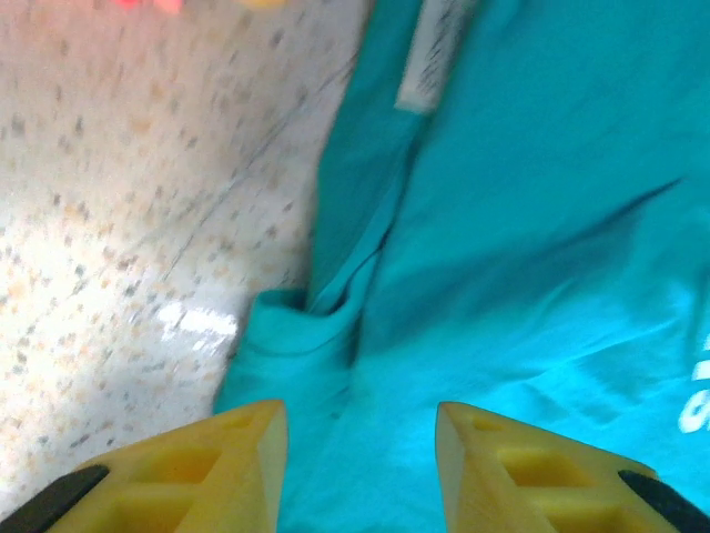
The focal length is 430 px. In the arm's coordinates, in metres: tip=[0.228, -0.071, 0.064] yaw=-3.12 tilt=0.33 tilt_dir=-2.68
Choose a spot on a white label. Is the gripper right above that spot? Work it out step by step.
White label: pixel (442, 22)
Where the gripper would land: (317, 329)
Error right in the image: about 0.038 m
Error up in the image: about 0.087 m
Image right, in the arm's axes = (cos(yaw), sin(yaw)) = (cos(-3.12), sin(-3.12)) = (-1.000, -0.022)
Image up, in the arm's axes = (-sin(yaw), cos(yaw)) = (0.022, -1.000)
Move = error right * image right + error up * image up = 0.038 * (-1.000, -0.022) + 0.087 * (0.022, -1.000) = (-0.036, -0.088) m
Goal = tip + move = (0.228, -0.071) + (-0.036, -0.088) = (0.192, -0.159) m
Length of the move = sqrt((-0.036)^2 + (-0.088)^2) = 0.095 m
Lined up (within 0.02 m)? 0.095 >= 0.02, so no
